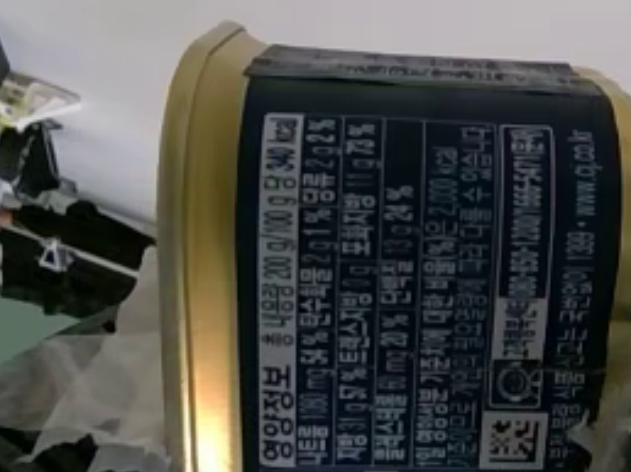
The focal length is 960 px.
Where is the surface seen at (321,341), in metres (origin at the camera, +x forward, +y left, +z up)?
(0.097, -0.001, -0.011)

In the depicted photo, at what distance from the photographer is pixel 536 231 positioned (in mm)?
94

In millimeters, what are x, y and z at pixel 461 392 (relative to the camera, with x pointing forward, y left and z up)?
(97, -15, -16)

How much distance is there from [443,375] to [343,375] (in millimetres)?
10

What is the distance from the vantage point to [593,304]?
3.73 inches

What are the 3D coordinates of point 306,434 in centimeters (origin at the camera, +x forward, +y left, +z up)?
(9.9, 0.1, -2.0)

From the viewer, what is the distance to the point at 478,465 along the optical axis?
0.099 m

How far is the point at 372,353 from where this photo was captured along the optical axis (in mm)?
97

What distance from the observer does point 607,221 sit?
94 millimetres

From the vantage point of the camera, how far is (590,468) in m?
0.098

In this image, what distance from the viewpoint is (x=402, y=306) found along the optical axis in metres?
0.096

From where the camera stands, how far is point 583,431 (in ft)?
0.319

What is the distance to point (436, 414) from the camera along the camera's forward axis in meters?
0.098
